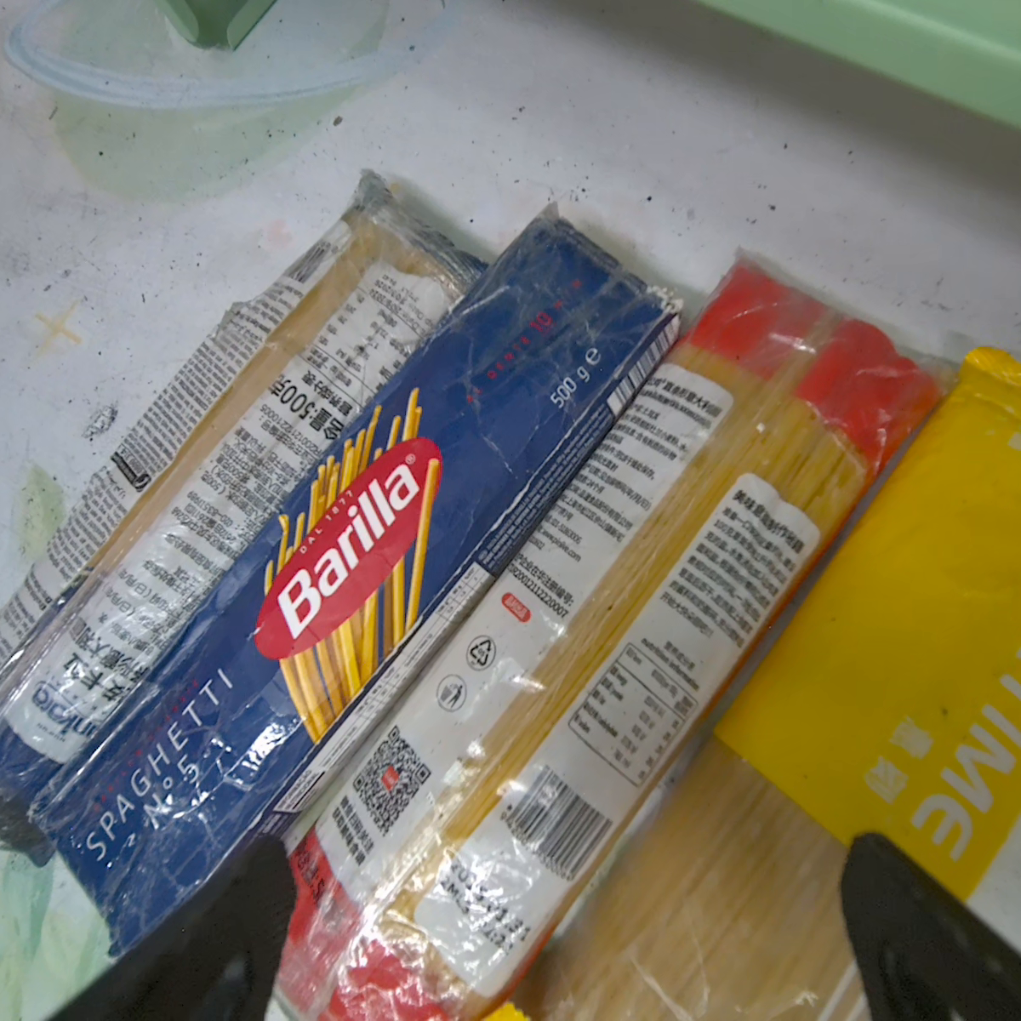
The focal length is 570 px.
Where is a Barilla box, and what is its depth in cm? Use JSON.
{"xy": [348, 590], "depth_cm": 18.3}
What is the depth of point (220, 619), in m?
0.196
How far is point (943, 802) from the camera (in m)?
0.155
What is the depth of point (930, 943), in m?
0.072
